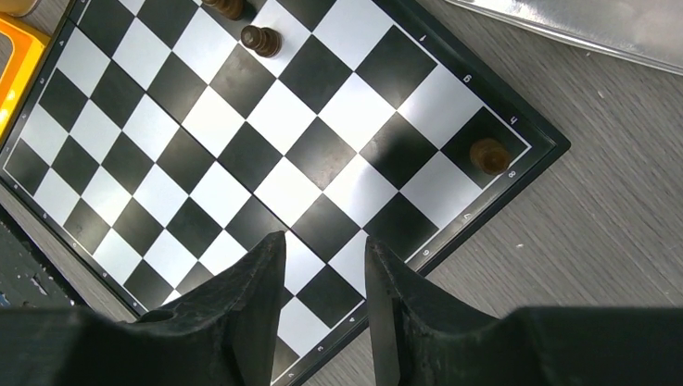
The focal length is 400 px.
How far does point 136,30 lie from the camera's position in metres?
0.24

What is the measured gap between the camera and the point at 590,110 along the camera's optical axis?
21.5 cm

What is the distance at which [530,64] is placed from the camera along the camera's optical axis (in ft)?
0.71

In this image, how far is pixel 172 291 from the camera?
10.95 inches

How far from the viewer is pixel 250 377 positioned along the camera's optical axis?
3.42 inches

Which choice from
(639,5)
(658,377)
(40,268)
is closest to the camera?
(658,377)

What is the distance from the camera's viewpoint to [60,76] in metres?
0.26

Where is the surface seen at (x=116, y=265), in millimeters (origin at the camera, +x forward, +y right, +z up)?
(285, -164, -53)

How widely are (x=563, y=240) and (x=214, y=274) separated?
21.8 cm

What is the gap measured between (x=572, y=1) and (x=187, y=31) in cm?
21.0

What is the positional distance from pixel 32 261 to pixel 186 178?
186 millimetres

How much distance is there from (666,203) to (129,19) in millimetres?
325

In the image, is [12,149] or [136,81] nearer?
[136,81]

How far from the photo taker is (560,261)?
0.23 metres

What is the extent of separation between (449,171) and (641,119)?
101 mm

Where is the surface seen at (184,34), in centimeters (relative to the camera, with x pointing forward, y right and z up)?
(23.8, -9.4, 9.5)

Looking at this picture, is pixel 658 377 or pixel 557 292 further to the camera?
pixel 557 292

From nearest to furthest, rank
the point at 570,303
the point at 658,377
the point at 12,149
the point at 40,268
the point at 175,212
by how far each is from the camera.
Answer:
the point at 658,377 → the point at 570,303 → the point at 175,212 → the point at 12,149 → the point at 40,268

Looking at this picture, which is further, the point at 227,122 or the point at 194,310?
the point at 227,122

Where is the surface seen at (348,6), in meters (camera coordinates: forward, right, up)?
(0.214, 0.004, 0.099)

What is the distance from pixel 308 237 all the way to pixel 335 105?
0.08 meters

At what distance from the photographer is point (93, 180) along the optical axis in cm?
27.4

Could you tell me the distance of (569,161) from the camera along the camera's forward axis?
222 millimetres
